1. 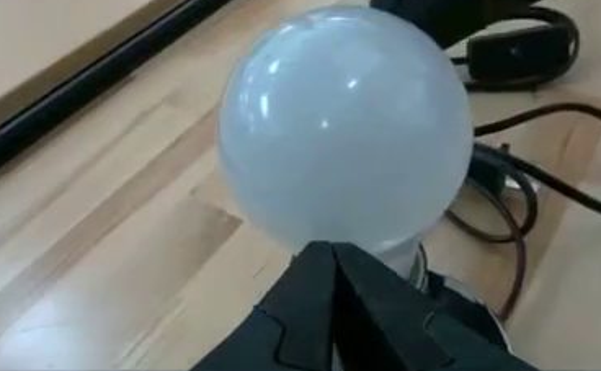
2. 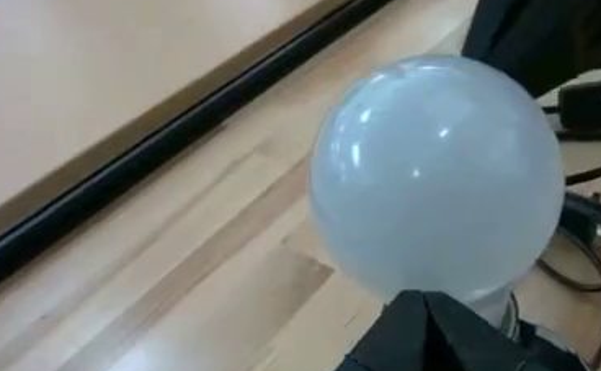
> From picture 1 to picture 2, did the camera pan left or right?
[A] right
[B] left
B
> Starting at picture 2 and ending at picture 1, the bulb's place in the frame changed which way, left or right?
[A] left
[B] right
A
